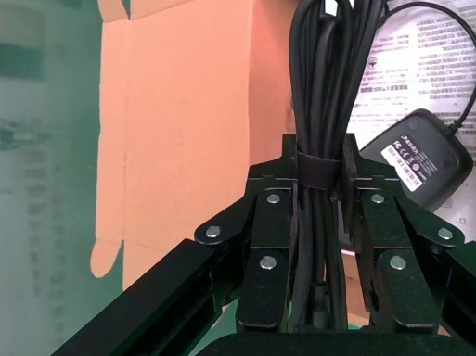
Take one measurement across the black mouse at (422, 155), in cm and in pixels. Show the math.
True size ≈ 5.2 cm
Edges: (390, 126), (458, 187)
Apparent size = √((458 - 390)² + (187 - 126)²) = 91 px
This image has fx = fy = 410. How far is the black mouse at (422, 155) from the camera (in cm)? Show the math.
Depth = focal length · true size / apparent size = 410 · 5.2 / 91 = 23.4 cm
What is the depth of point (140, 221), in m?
0.40
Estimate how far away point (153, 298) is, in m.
0.09
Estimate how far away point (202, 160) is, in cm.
34.4
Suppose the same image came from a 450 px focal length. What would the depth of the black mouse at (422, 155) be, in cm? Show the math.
Depth = focal length · true size / apparent size = 450 · 5.2 / 91 = 25.7 cm
